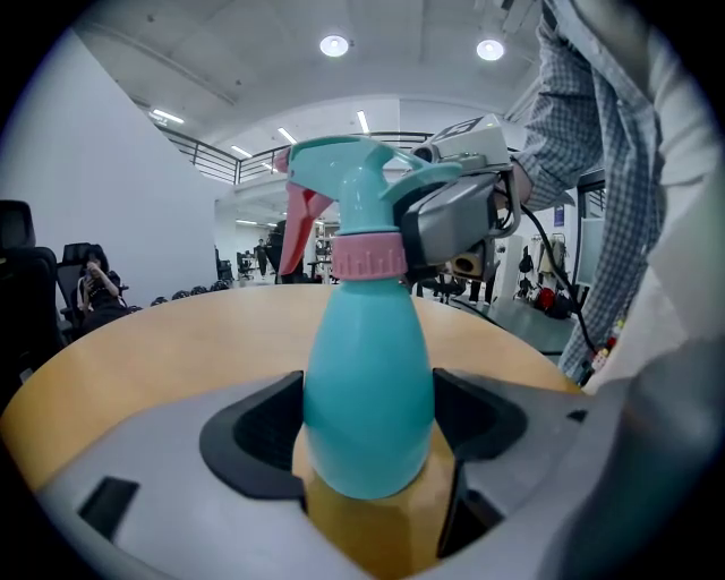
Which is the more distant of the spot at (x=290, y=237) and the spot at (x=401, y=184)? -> the spot at (x=290, y=237)
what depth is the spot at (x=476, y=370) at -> 18.9 centimetres
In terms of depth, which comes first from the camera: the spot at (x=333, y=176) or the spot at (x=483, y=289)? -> the spot at (x=333, y=176)
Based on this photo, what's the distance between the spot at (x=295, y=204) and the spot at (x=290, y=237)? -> 2.3 centimetres
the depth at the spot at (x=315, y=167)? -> 7.7 centimetres
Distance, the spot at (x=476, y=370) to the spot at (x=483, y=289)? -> 385.8 centimetres
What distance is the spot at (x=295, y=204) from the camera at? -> 10.2 centimetres
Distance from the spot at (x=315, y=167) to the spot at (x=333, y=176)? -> 1.4 centimetres
